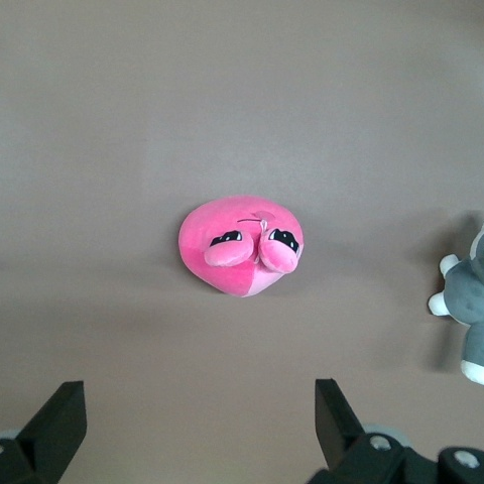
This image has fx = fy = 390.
The horizontal and vertical correction to target the pink toy is 3 centimetres right and 2 centimetres up.
Seen from the camera, the pink toy lies at a depth of 47 centimetres.
